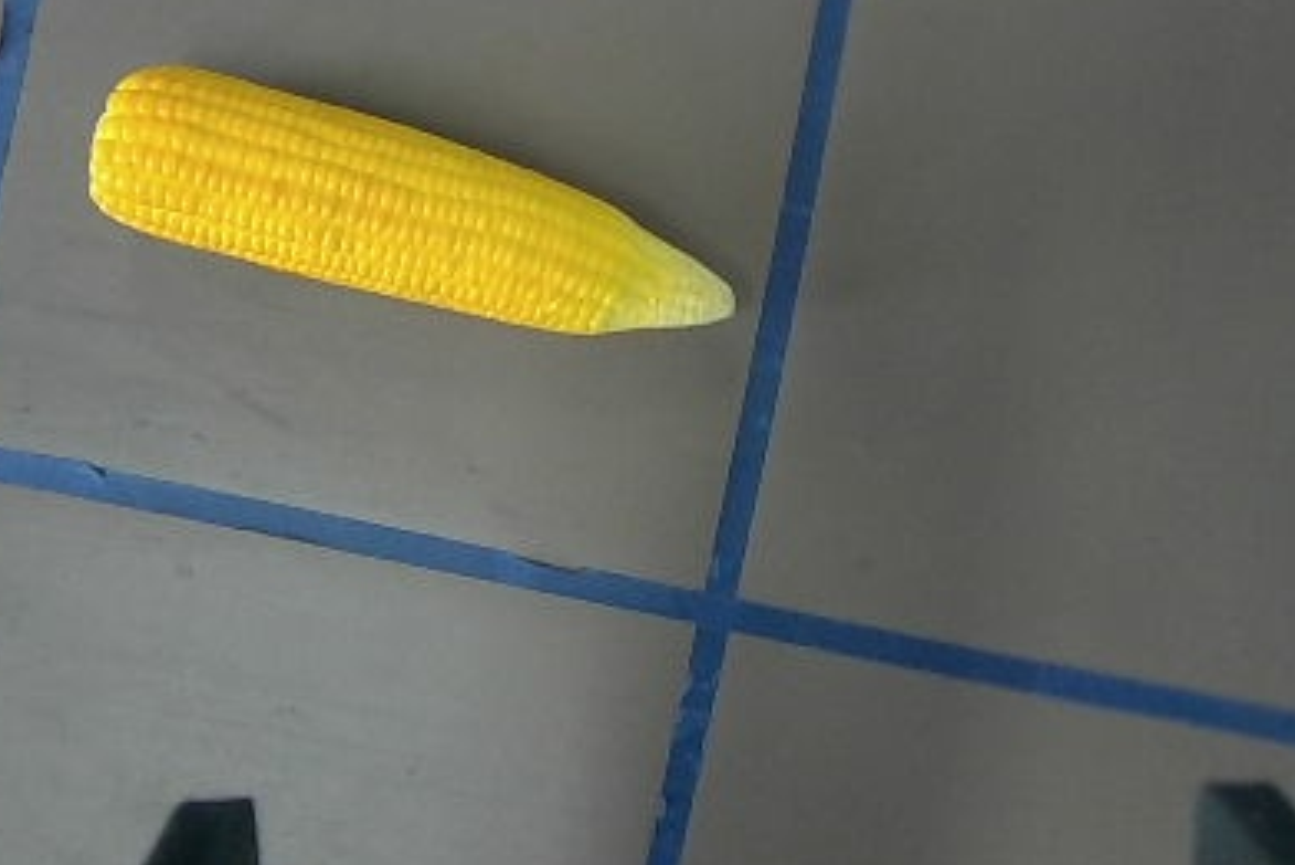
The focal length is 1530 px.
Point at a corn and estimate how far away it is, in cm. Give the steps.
Pixel: (223, 164)
Endpoints: (99, 130), (730, 308)
Size in pixels = √((730 - 99)² + (308 - 130)²) = 656 px
Actual size ≈ 18.0 cm
Distance = focal length × actual size / size in pixels = 1530 × 18.0 / 656 = 42.0 cm
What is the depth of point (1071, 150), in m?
0.458
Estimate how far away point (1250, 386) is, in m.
0.455
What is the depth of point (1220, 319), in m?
0.456
